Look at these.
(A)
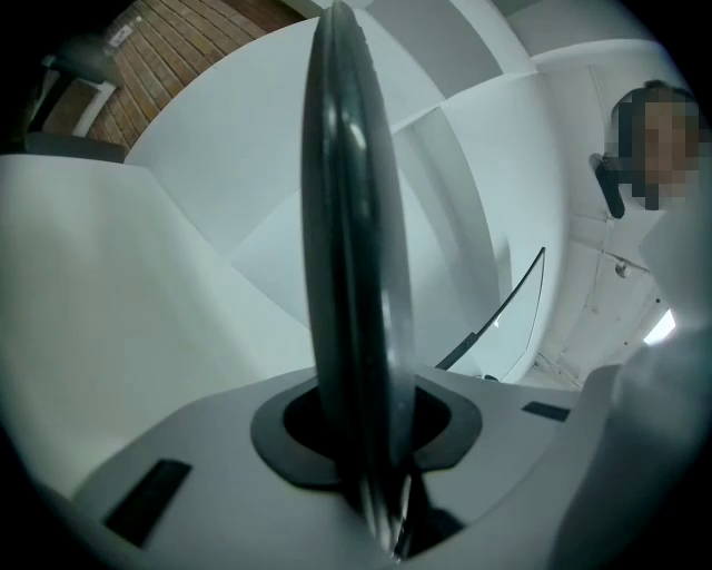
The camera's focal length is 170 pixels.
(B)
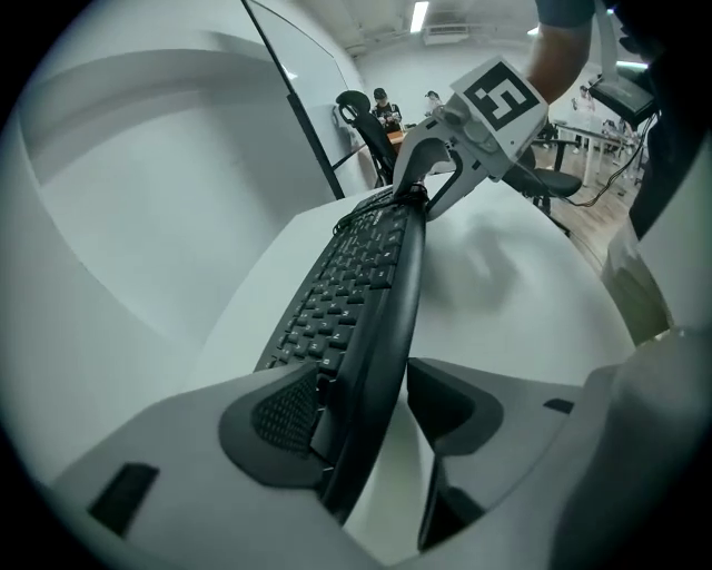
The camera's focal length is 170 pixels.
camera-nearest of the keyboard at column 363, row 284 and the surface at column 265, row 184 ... The keyboard at column 363, row 284.
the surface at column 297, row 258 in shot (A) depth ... 366 millimetres.
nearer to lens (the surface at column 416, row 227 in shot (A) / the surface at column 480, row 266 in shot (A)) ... The surface at column 416, row 227 in shot (A).
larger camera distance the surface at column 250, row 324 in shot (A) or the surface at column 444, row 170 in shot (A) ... The surface at column 444, row 170 in shot (A).
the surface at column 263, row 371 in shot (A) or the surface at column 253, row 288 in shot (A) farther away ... The surface at column 253, row 288 in shot (A).
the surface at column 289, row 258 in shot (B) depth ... 339 millimetres.
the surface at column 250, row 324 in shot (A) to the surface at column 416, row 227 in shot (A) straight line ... 626 millimetres.
